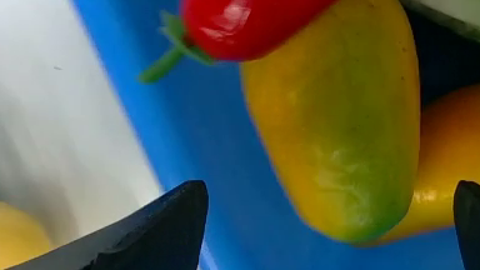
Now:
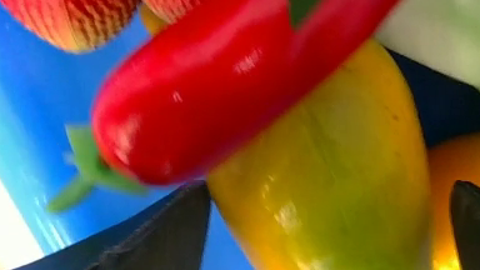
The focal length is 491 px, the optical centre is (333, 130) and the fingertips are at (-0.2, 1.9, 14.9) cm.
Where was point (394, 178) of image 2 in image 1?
[397, 96]
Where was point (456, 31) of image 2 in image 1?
out of view
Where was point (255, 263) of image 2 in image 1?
[274, 157]
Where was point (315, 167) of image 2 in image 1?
[339, 76]
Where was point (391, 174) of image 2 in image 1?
[396, 93]
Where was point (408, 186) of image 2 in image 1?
[407, 105]
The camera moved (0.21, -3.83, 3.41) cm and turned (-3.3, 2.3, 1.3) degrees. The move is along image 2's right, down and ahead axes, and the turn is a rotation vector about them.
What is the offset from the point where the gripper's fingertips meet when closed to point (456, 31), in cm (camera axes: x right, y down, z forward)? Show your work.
Match in image 1: out of view, so can't triangulate
Estimated depth: about 14.8 cm
Right of the camera = (x - centre x) * depth / focal length = (456 - 333) * 14.8 / 491 = 3.7 cm
Down from the camera = (y - centre y) * depth / focal length = (31 - 130) * 14.8 / 491 = -3.0 cm
Offset = (right, down, depth) - fingertips = (3.7, -3.0, 14.8) - (-0.2, 1.9, 14.9) = (3.9, -4.9, -0.1) cm
Would closing now pinch that exact spot? no
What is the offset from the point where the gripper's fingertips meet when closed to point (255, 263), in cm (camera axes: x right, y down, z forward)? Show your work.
Match in image 1: (274, 157)
Lens distortion: small
With the camera's turn undone = (274, 157) rotated by (3.3, -2.3, -1.3) degrees = (254, 130)
Parallax in y = 130 - 263 = -133 px
Pixels from centre = 130 - 130 = 0 px
Depth = (focal length * move down - pixels from centre * move ahead) / parallax = (491 * (-3.83) - 0 * 3.41) / (-133) = (-1880.53 - 0) / (-133) = -1880.53 / (-133) = 14.1 cm
Right of the camera = (x - centre x) * depth / focal length = (255 - 333) * 14.1 / 491 = -2.2 cm
Down from the camera = (y - centre y) * depth / focal length = (263 - 130) * 14.1 / 491 = 3.8 cm
Offset = (right, down, depth) - fingertips = (-2.2, 3.8, 14.1) - (-0.2, 1.9, 14.9) = (-2.0, 1.9, -0.8) cm
Would closing now pinch that exact spot? maybe
